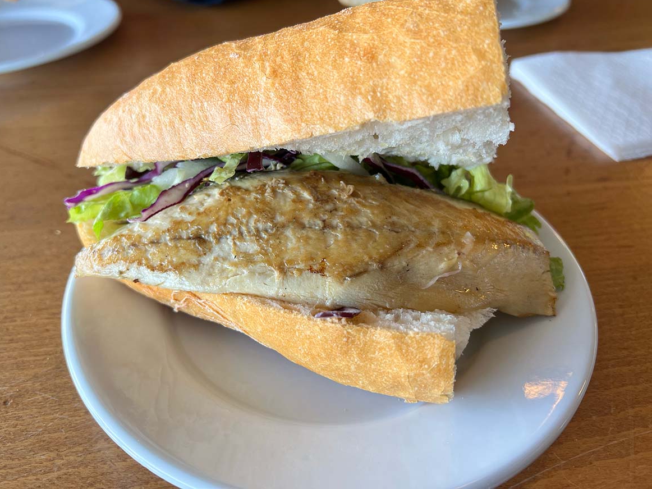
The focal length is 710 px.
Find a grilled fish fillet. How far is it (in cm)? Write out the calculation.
Location: (334, 247)
Endpoints: (83, 250), (546, 261)
Size in the image = √((546 − 83)² + (261 − 250)²) = 463 px
True size ≈ 17.8 cm
Depth = focal length × true size ÷ size in the image = 710 × 17.8 ÷ 463 = 27.3 cm
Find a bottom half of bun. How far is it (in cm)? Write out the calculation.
Location: (338, 342)
Endpoints: (82, 241), (453, 365)
Size in the image = √((453 − 82)² + (365 − 241)²) = 391 px
True size ≈ 14.1 cm
Depth = focal length × true size ÷ size in the image = 710 × 14.1 ÷ 391 = 25.6 cm
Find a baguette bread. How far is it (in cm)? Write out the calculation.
Location: (329, 89)
Endpoints: (89, 132), (502, 60)
Size in the image = √((502 − 89)² + (132 − 60)²) = 419 px
True size ≈ 15.2 cm
Depth = focal length × true size ÷ size in the image = 710 × 15.2 ÷ 419 = 25.8 cm
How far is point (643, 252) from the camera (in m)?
0.335
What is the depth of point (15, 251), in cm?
34.8
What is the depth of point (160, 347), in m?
0.282
